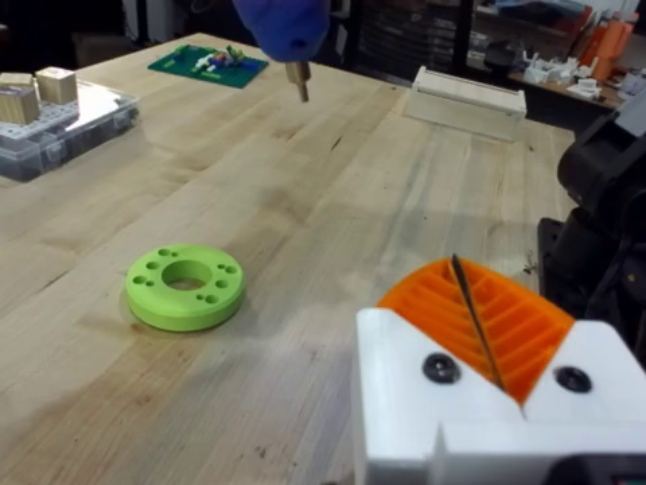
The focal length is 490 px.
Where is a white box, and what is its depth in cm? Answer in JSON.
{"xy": [467, 100], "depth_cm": 82.5}
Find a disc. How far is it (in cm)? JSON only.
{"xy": [185, 286], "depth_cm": 40.5}
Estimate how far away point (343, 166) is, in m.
0.642
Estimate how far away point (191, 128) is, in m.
0.654
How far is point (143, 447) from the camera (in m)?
0.291
